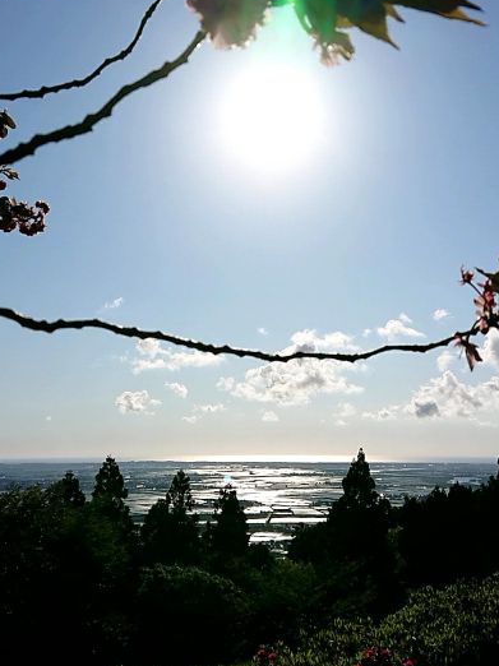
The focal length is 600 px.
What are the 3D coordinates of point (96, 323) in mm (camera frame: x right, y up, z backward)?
(-211, 14, -824)

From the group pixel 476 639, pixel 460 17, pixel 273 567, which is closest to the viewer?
pixel 460 17

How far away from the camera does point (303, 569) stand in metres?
21.6

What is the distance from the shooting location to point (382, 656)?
27.4 ft

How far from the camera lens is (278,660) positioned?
35.1 feet

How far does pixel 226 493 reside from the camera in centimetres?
3984

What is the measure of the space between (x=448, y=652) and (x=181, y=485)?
3802 cm

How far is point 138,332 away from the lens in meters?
0.88

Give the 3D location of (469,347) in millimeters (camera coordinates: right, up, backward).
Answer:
(437, -28, -1204)

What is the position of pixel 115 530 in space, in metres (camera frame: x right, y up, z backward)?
(-4.62, -6.75, -21.00)

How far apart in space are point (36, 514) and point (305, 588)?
28.7 feet

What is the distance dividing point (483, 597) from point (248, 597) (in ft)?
28.2

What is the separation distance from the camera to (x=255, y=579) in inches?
917

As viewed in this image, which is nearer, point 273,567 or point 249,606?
point 249,606

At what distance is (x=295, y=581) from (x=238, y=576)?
5.34 meters

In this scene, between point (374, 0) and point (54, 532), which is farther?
point (54, 532)

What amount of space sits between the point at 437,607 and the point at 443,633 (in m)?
3.21

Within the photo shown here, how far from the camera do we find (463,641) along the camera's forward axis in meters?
9.25

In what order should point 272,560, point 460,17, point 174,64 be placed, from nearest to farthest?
1. point 460,17
2. point 174,64
3. point 272,560

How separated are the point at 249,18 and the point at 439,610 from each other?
47.1 ft

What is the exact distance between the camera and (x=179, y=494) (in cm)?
4365

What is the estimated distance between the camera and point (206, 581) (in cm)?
1945

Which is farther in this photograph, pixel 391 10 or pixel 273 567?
pixel 273 567
